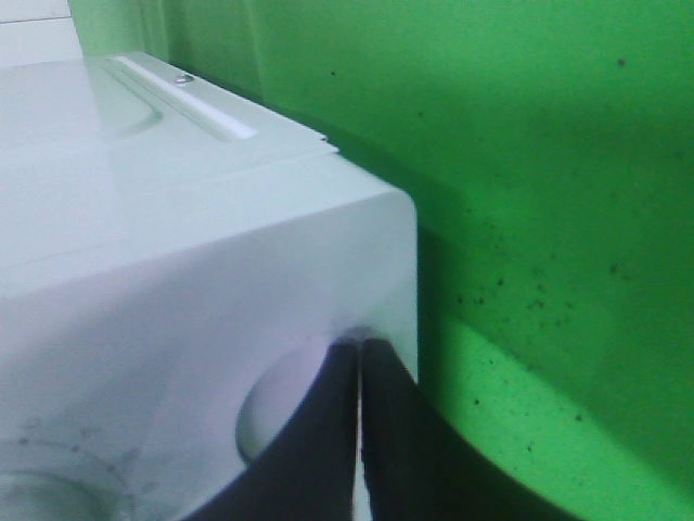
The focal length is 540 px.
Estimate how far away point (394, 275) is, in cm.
11.5
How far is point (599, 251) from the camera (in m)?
0.096
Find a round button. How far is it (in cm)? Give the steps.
Location: (277, 408)
Opposite edges: (239, 449), (316, 337)
Apparent size = √((316 − 239)² + (449 − 337)²) = 136 px
Physical size ≈ 2.7 cm
Depth = focal length × physical size ÷ apparent size = 540 × 2.7 ÷ 136 = 10.7 cm
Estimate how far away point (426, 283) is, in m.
0.146
